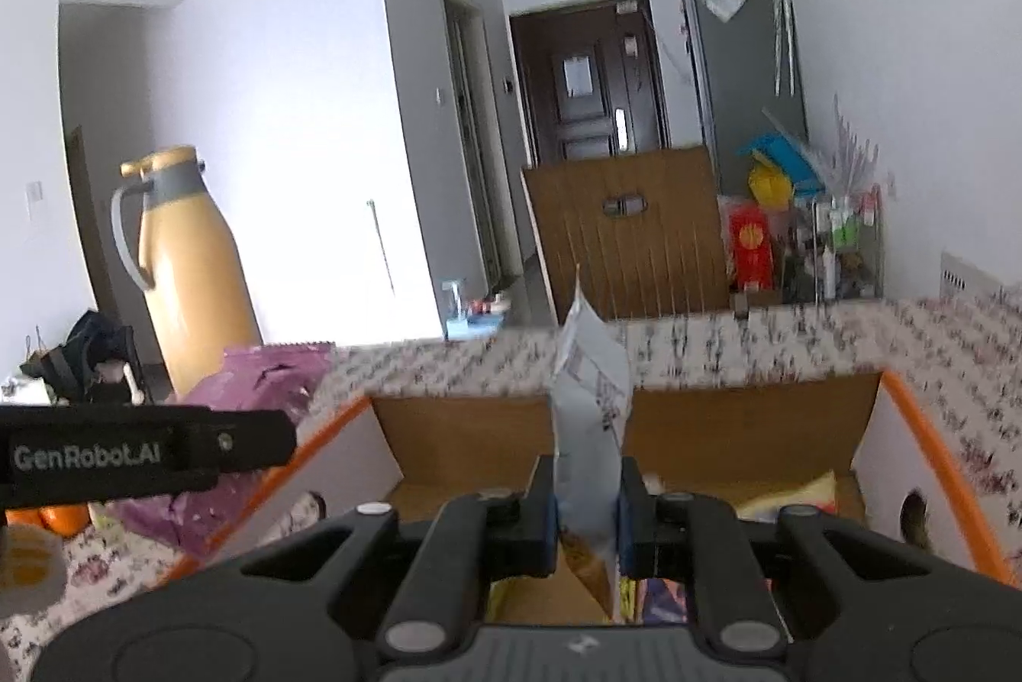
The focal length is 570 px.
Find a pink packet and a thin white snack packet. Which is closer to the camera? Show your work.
Pink packet: at (268, 377), depth ≈ 16.9 cm
Thin white snack packet: at (590, 396), depth ≈ 10.4 cm
Comparison: 10.4 < 16.9
Closer to the camera: thin white snack packet
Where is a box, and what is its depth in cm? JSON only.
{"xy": [882, 450], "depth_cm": 26.4}
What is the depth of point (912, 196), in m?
1.46
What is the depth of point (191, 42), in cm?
242.7
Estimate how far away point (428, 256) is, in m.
2.76
